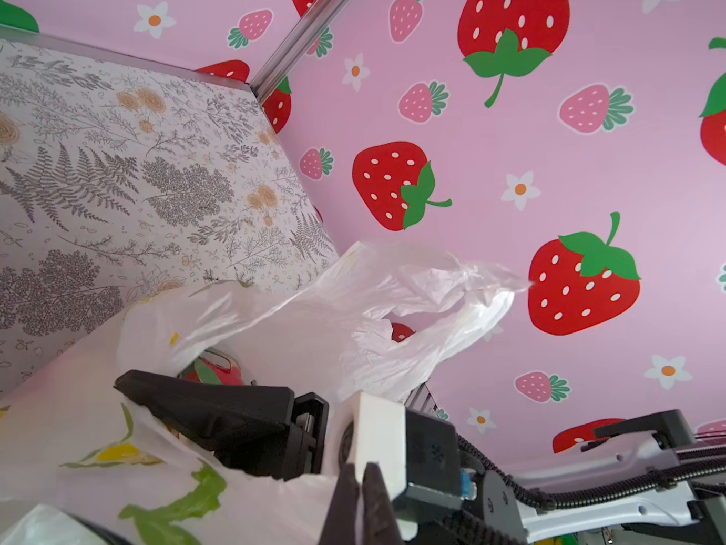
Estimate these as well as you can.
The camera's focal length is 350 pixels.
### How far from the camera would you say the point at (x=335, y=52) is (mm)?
736 mm

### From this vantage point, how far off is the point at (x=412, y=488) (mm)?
122 mm

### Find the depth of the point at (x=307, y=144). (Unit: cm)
82 cm

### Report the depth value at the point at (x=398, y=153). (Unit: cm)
72 cm

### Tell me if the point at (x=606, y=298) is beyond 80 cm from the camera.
no

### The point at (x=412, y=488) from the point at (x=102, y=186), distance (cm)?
49 cm

